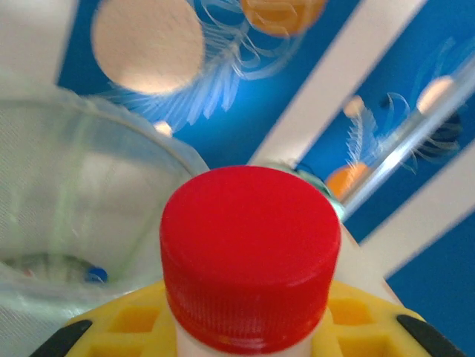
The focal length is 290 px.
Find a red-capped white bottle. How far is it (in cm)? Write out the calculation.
Position in the image: (249, 253)
Edge pixels: (162, 261), (336, 261)
Size in pixels = 336 - 162 = 174 px
Actual size: about 3.3 cm
Depth = focal length * actual size / size in pixels = 290 * 3.3 / 174 = 5.5 cm
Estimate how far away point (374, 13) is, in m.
0.55
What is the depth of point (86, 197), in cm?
42.6
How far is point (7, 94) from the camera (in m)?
0.29
